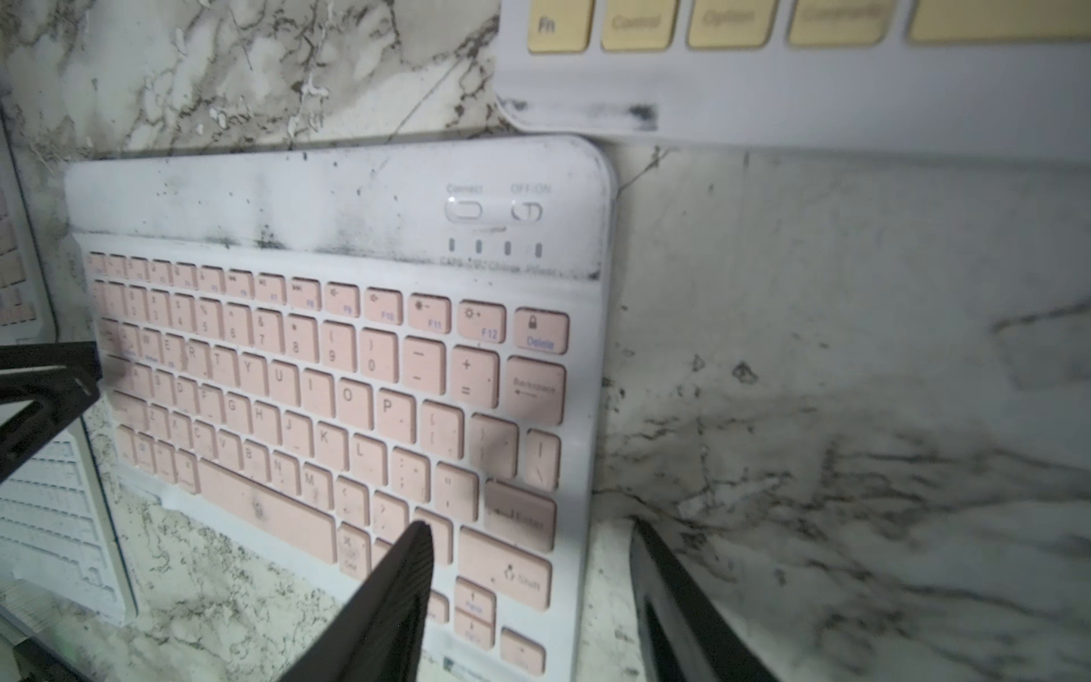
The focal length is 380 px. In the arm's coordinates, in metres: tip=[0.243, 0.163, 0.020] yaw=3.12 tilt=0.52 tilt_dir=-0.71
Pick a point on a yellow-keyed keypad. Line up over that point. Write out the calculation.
Yellow-keyed keypad: at (729, 24)
Spot straight below the gripper: (549, 524)
Offset right in the image: about 0.036 m
Offset up in the image: about 0.107 m
Image right, in the arm's axes = (cos(yaw), sin(yaw)) = (cos(3.12), sin(3.12)) = (-1.000, 0.022)
Image up, in the arm's axes = (-sin(yaw), cos(yaw)) = (-0.022, -1.000)
Move = offset right * image right + offset up * image up = 0.036 * (-1.000, 0.022) + 0.107 * (-0.022, -1.000) = (-0.038, -0.106) m
Target = tip + move = (0.243, 0.163) + (-0.038, -0.106) = (0.205, 0.057) m
Length of the move = sqrt((-0.038)^2 + (-0.106)^2) = 0.113 m
Lined up before the move (within 0.02 m)? 0.113 >= 0.02, so no
